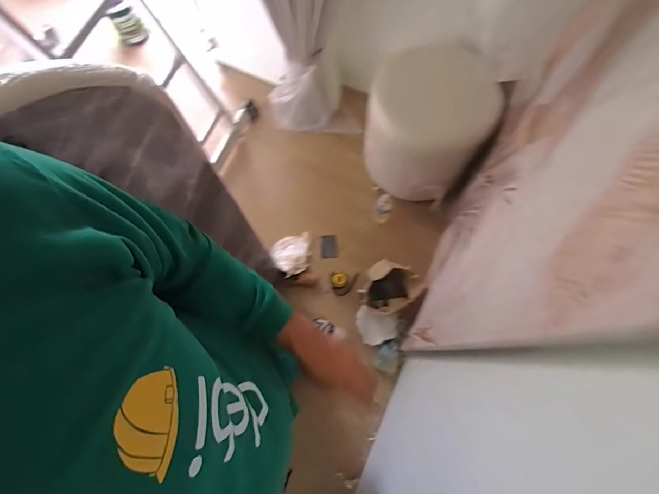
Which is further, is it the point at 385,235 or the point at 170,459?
the point at 385,235

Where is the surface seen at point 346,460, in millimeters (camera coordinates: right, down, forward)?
(59, 761, 1297)

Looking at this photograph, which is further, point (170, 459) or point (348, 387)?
point (348, 387)

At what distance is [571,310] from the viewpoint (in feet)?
1.34

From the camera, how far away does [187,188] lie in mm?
618

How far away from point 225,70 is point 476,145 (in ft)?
4.28

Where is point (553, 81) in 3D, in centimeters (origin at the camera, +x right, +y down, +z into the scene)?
(51.9, -38.3, 84.1)

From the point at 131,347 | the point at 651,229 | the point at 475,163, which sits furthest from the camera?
the point at 475,163

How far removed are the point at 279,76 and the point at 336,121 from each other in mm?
401

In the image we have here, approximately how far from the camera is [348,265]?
1640 millimetres

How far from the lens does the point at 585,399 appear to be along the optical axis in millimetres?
615

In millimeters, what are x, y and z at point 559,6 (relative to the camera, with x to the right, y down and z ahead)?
(367, -385, 580)

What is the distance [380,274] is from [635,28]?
0.95 m

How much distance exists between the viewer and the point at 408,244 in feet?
5.12

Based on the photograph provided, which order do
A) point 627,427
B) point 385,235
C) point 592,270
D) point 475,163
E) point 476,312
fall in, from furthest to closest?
point 385,235 → point 475,163 → point 476,312 → point 627,427 → point 592,270

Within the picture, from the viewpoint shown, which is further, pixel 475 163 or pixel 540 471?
pixel 475 163

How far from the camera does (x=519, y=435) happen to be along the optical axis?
2.264 feet

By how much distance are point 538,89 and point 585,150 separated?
1.526ft

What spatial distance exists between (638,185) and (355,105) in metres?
1.38

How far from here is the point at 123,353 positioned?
205 millimetres

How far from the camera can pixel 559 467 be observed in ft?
1.89

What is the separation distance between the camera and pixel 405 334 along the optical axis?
4.589 ft

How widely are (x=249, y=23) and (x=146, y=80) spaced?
1.47 metres
